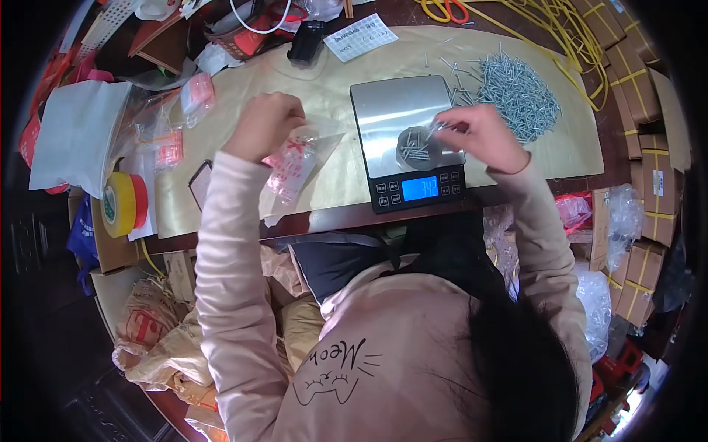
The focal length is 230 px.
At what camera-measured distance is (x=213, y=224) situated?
0.207 metres

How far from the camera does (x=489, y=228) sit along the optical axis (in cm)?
86.8

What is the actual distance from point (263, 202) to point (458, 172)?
349mm

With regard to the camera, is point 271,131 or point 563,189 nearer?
point 271,131

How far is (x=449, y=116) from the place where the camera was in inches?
9.72

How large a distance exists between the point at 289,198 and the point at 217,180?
0.576ft

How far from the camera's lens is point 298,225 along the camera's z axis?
398mm

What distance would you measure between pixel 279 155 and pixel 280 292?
721 millimetres

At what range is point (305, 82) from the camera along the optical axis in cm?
36.3

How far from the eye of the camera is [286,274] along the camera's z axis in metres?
0.572

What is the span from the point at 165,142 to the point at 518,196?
0.656 meters

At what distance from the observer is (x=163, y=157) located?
0.360 m

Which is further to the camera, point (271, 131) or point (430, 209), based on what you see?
point (430, 209)

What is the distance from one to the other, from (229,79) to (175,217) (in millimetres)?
331

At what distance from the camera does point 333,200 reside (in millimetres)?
385

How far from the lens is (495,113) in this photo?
0.685 ft

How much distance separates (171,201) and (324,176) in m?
0.370

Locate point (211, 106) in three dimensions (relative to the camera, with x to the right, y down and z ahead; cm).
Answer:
(-29.4, -23.3, 35.3)

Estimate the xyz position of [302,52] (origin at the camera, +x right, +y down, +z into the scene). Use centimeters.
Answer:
(-10.2, -32.6, 34.5)

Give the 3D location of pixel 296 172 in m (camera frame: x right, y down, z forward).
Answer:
(-0.088, -0.072, 0.331)
